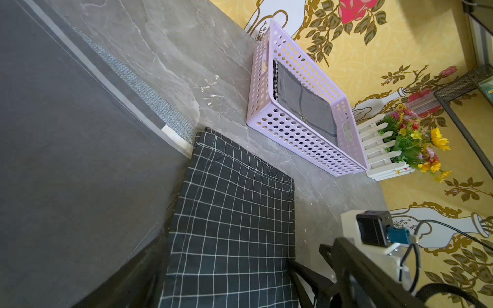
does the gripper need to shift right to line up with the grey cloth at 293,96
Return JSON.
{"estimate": true}
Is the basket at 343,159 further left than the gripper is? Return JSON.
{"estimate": false}
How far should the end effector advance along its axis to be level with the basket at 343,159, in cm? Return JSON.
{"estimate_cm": 27.8}
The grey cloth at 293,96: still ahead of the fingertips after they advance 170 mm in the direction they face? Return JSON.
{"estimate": true}
